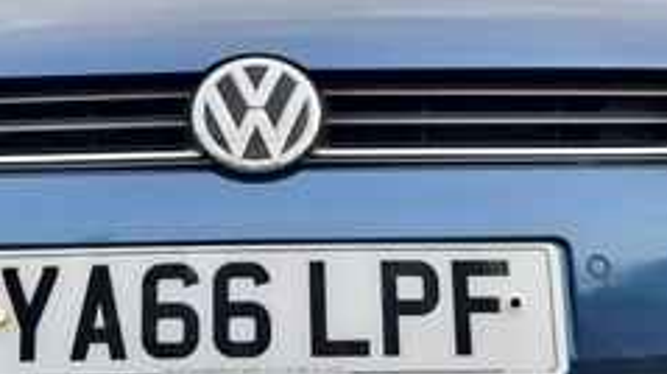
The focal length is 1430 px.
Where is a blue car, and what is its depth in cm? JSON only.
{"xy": [274, 305], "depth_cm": 137.5}
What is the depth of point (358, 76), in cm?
149.2
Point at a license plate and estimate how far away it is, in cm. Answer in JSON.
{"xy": [260, 316], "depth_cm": 137.3}
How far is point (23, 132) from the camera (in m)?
1.50
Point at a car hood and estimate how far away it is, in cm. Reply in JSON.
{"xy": [269, 23], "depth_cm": 155.1}
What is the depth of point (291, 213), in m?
1.40
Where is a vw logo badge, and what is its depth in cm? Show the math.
Position in the image: (255, 115)
Edge pixels: (191, 118), (322, 113)
Size in pixels = √((322 − 191)² + (118 − 113)²) = 131 px
Physical size ≈ 13.4 cm
Depth = focal length × physical size ÷ size in pixels = 1430 × 13.4 ÷ 131 = 146.3 cm
